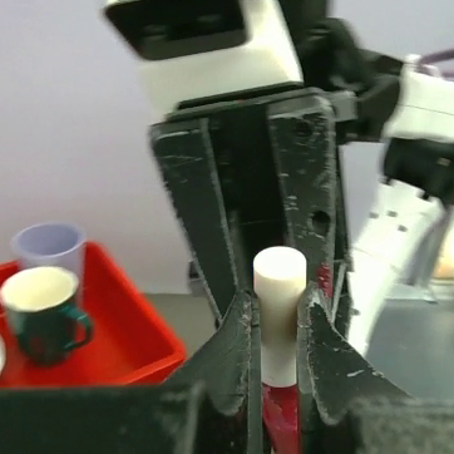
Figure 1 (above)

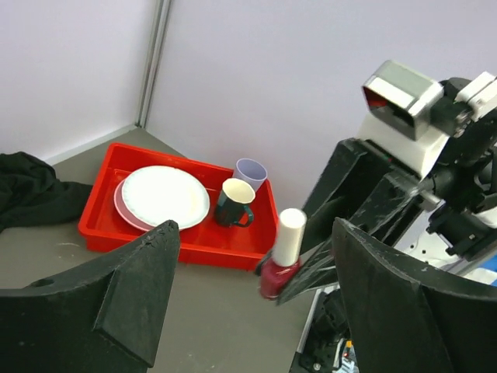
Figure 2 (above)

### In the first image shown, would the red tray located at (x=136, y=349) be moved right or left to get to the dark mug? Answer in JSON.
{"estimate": "left"}

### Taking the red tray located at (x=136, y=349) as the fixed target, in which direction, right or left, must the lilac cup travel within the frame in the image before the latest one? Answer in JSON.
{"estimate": "right"}

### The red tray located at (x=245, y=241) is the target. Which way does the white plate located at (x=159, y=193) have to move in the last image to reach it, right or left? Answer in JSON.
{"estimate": "right"}

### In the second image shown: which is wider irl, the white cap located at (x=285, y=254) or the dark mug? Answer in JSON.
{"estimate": "dark mug"}

